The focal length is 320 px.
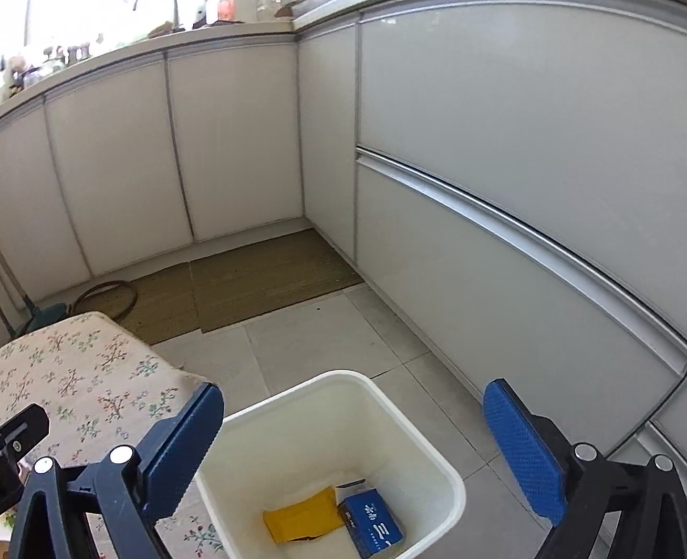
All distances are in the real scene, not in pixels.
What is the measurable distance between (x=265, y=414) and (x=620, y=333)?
41.5 cm

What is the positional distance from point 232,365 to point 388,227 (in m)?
0.472

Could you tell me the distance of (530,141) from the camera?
0.319 meters

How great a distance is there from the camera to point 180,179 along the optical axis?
0.882 metres

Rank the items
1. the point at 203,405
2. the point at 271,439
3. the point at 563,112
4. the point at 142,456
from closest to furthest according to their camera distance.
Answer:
the point at 142,456 < the point at 203,405 < the point at 563,112 < the point at 271,439

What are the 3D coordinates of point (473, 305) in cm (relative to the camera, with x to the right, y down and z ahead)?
(21.1, 4.1, 49.7)

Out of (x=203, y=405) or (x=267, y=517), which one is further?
(x=267, y=517)

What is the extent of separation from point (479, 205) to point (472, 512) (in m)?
0.506

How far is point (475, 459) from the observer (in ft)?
1.650

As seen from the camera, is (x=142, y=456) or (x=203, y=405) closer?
(x=142, y=456)

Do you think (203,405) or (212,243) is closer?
(203,405)

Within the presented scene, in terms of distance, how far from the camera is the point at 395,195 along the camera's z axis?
618 millimetres

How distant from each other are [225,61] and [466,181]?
31.01 inches

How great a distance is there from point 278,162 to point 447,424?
904mm

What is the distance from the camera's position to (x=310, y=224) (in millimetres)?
1220

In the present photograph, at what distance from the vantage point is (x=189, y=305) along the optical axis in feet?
2.898

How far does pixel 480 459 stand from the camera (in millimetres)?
503

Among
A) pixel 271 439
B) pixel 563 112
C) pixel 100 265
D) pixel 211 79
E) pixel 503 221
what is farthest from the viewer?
pixel 100 265

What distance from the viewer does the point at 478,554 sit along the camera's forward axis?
353 millimetres

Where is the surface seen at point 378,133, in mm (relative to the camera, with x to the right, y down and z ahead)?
(69, -293, 602)

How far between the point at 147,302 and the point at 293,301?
48.5 cm

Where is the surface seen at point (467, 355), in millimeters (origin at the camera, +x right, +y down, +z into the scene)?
(223, 136, 542)

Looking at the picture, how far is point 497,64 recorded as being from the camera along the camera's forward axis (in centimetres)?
31.3
